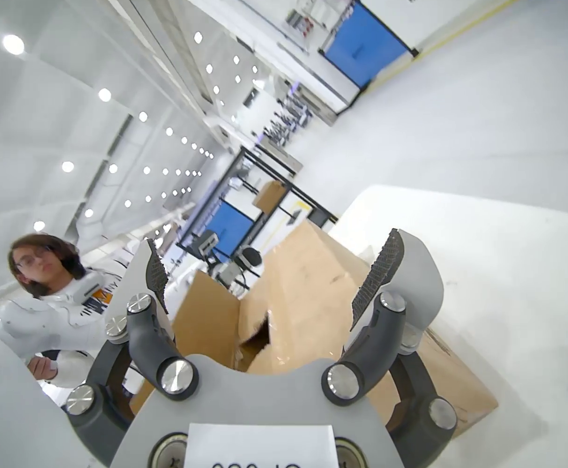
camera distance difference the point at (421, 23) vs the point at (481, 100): 3.7 ft.
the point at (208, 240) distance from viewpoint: 1.7 ft.
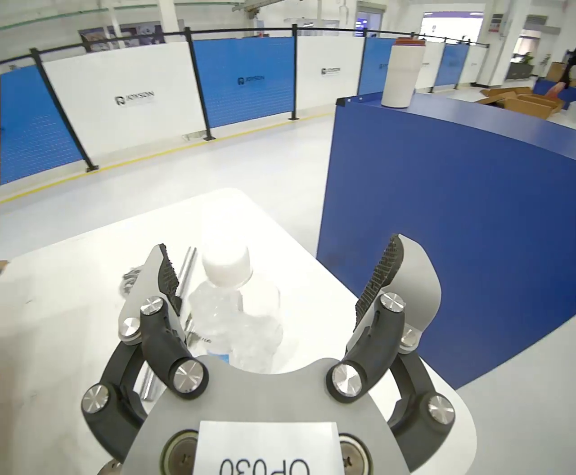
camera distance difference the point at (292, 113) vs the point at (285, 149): 2.6 ft.
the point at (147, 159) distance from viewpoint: 8.0 ft.
